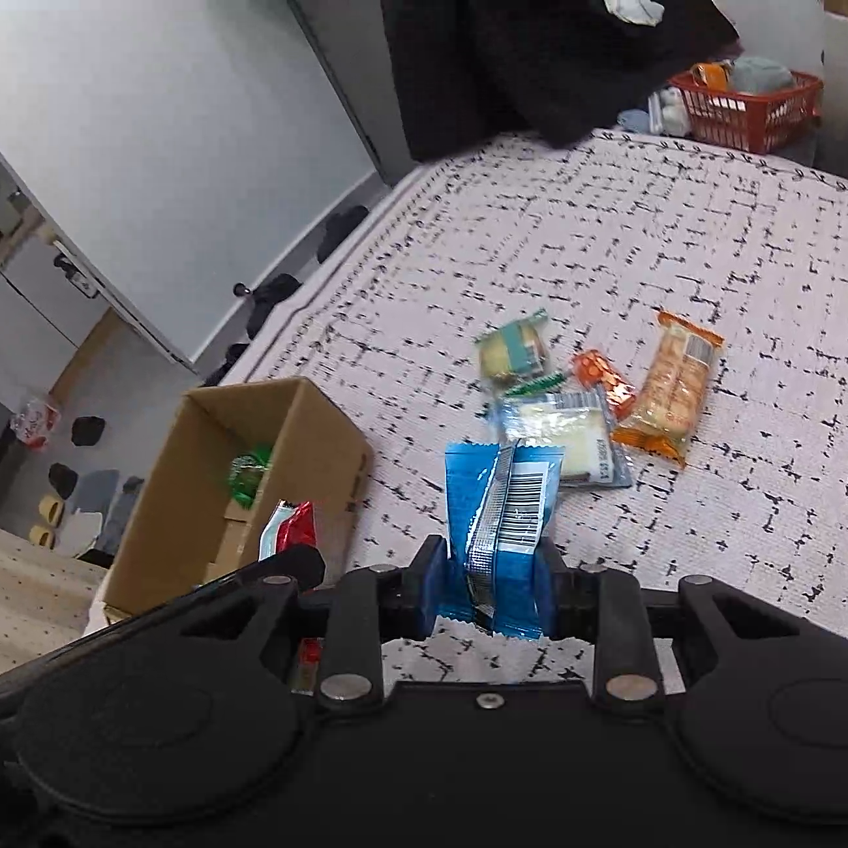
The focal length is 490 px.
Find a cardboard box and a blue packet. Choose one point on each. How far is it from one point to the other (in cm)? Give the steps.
Cardboard box: pixel (188, 534), depth ~ 35.2 cm
Blue packet: pixel (503, 490), depth ~ 14.3 cm
Gap across the image ~ 27.1 cm
Depth gap = 35.2 - 14.3 = 20.9 cm
Distance = sqrt(gap across the image**2 + depth gap**2) = sqrt(27.1**2 + 20.9**2) = 34.2 cm
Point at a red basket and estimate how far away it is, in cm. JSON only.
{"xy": [742, 122], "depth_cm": 40.4}
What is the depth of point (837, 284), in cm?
30.1
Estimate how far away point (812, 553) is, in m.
0.23
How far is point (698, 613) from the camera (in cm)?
7.5
